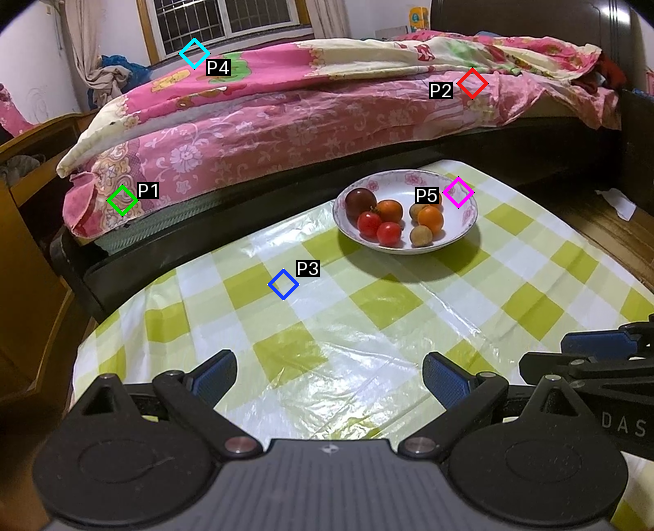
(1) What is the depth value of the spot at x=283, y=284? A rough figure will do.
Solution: 0.35 meters.
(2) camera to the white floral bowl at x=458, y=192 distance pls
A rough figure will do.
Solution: About 0.38 meters.
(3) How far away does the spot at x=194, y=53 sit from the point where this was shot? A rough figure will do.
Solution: It's 1.99 meters away.
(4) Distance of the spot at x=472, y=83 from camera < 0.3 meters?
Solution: no
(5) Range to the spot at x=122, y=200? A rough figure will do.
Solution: Somewhere near 0.34 meters.
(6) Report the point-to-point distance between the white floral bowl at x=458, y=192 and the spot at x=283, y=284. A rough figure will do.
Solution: My estimate is 0.26 meters.
